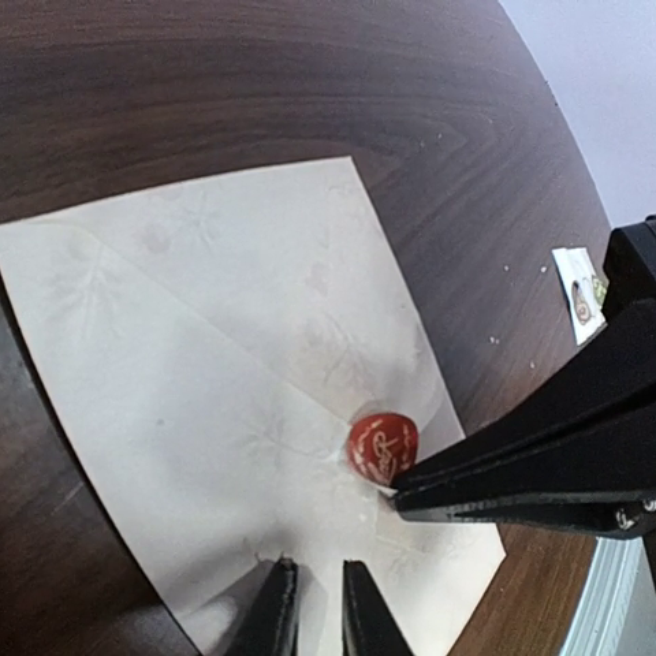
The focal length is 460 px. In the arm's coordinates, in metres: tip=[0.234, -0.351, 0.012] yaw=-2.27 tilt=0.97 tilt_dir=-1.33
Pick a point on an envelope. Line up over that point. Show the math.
Envelope: at (213, 321)
Where the gripper would land: (300, 576)
Gap right in the picture ≈ -0.026 m
Gap up in the picture ≈ 0.055 m
Picture right, in the arm's axes = (cos(yaw), sin(yaw)) = (cos(-2.27), sin(-2.27)) = (-0.644, -0.765)
Picture up, in the arm's axes = (-sin(yaw), cos(yaw)) = (0.765, -0.644)
Move = gap right × picture right + gap up × picture up = -0.026 × (-0.644, -0.765) + 0.055 × (0.765, -0.644) = (0.059, -0.016) m
Target = tip + move = (0.234, -0.351) + (0.059, -0.016) = (0.293, -0.367) m
Length of the move = √(0.059² + (-0.016)²) = 0.061 m
Lined up before moving (within 0.02 m)? 0.061 ≥ 0.02, so no
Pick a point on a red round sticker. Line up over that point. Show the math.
Red round sticker: at (383, 440)
Where the gripper would land: (300, 576)
Gap right in the picture ≈ 0.021 m
Gap up in the picture ≈ 0.033 m
Picture right, in the arm's axes = (cos(yaw), sin(yaw)) = (cos(-2.27), sin(-2.27)) = (-0.644, -0.765)
Picture up, in the arm's axes = (-sin(yaw), cos(yaw)) = (0.765, -0.644)
Move = gap right × picture right + gap up × picture up = 0.021 × (-0.644, -0.765) + 0.033 × (0.765, -0.644) = (0.012, -0.037) m
Target = tip + move = (0.234, -0.351) + (0.012, -0.037) = (0.246, -0.388) m
Length of the move = √(0.012² + (-0.037)²) = 0.039 m
Lined up before moving (within 0.02 m)? 0.039 ≥ 0.02, so no
